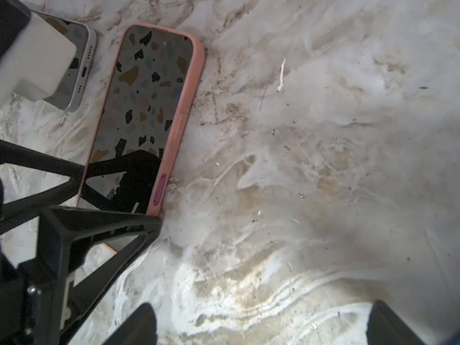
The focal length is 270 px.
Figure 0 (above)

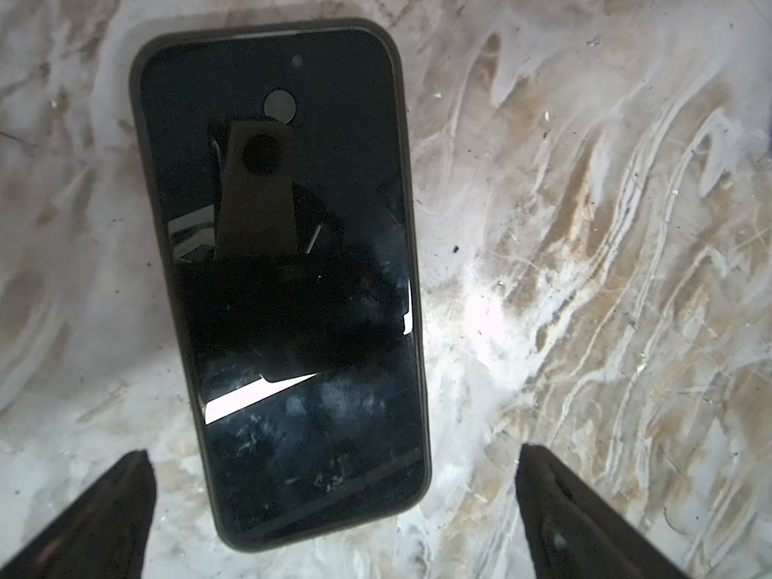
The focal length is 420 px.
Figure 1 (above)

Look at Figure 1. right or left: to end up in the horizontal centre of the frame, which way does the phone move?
right

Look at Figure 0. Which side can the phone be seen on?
left

